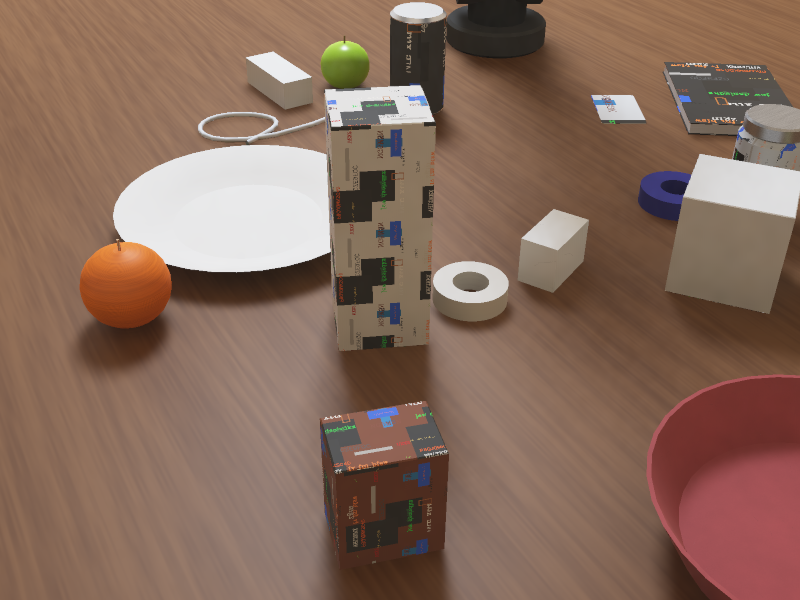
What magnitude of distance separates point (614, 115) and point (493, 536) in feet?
2.283

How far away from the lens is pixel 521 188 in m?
1.022

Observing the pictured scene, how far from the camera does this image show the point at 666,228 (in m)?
0.955

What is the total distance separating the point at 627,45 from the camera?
4.526ft

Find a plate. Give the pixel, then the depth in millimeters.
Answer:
(231, 209), 972 millimeters

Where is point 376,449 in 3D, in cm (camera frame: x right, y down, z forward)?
(-1.4, 8.9, 57.2)

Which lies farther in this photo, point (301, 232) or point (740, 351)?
point (301, 232)

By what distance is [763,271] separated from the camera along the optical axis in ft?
2.677

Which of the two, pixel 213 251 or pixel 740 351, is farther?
pixel 213 251

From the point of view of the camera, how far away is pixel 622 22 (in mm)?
1461

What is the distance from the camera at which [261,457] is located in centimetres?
68.6

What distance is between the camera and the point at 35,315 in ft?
2.711

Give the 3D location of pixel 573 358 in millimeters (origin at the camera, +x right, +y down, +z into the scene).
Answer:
(141, 47, 783)

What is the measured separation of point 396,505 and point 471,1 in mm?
915

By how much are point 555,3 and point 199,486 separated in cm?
112.5

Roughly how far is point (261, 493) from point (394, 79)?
63.7 centimetres

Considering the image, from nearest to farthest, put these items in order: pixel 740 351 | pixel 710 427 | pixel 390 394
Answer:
pixel 710 427 → pixel 390 394 → pixel 740 351

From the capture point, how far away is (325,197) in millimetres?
987
